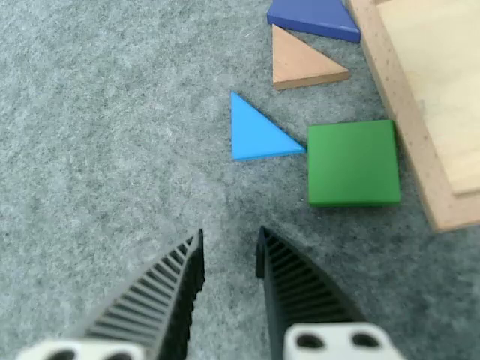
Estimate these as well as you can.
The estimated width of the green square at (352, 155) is 3.2 cm.
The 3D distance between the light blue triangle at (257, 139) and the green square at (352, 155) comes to 3.9 cm.
